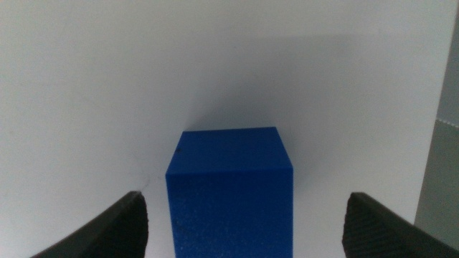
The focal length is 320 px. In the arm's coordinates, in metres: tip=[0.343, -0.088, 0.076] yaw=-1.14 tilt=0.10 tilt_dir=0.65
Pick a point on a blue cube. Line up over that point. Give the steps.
Blue cube: at (231, 190)
Where the gripper would land: (246, 191)
Error right in the picture ≈ -0.006 m
Error up in the picture ≈ 0.001 m
Picture right, in the arm's axes = (cos(yaw), sin(yaw)) = (cos(-1.14), sin(-1.14)) = (0.418, -0.909)
Picture up, in the arm's axes = (-sin(yaw), cos(yaw)) = (0.909, 0.418)
Move = error right * picture right + error up * picture up = -0.006 * (0.418, -0.909) + 0.001 * (0.909, 0.418) = (-0.002, 0.006) m
Goal = tip + move = (0.343, -0.088) + (-0.002, 0.006) = (0.341, -0.082) m
Distance to move = sqrt((-0.002)^2 + 0.006^2) = 0.006 m
Lined up to begin with (within 0.02 m)? 0.006 < 0.02, so yes
